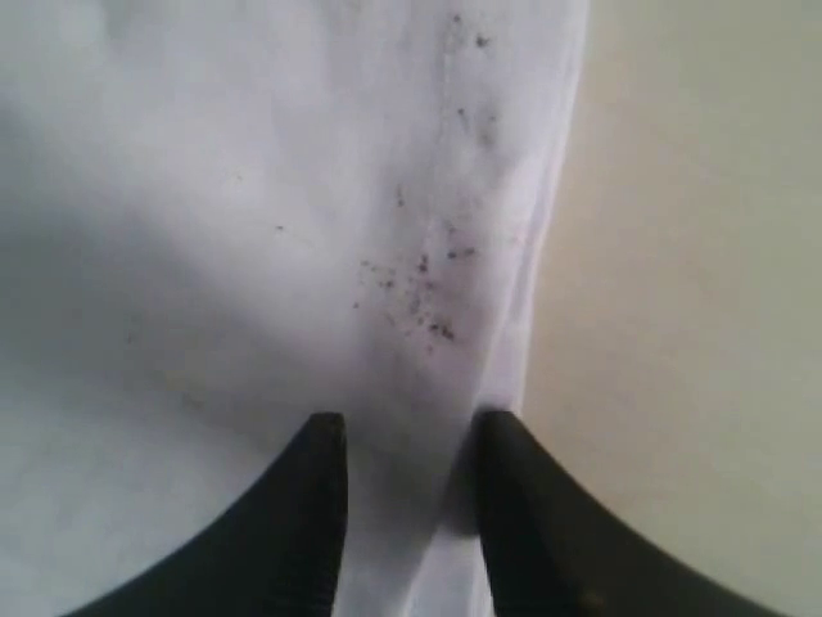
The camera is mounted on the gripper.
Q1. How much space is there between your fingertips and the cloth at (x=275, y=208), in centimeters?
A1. The separation between the fingertips and the cloth at (x=275, y=208) measures 6 centimeters.

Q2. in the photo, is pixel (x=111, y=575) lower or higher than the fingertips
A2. In the photo, pixel (x=111, y=575) appears lower than the fingertips.

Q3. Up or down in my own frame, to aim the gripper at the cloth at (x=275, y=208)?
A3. To aim directly at the cloth at (x=275, y=208), the end effector must shift, in its own frame, up.

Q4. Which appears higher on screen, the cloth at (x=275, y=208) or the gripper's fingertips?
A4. In the photo, the cloth at (x=275, y=208) appears higher than the gripper's fingertips.

